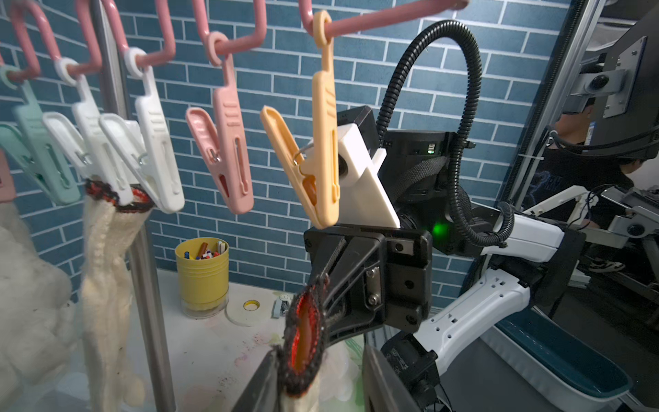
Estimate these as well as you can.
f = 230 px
- relative position of the white clip @ x=92, y=156 wrt fingertips in gripper coords
A. 15.0 centimeters left, 5.5 centimeters up, 9.1 centimeters forward
B. 15.0 centimeters left, 5.5 centimeters down, 9.1 centimeters forward
C. 15.0 centimeters right, 5.5 centimeters up, 9.1 centimeters forward
D. 15.0 centimeters right, 5.5 centimeters down, 9.1 centimeters forward
- A
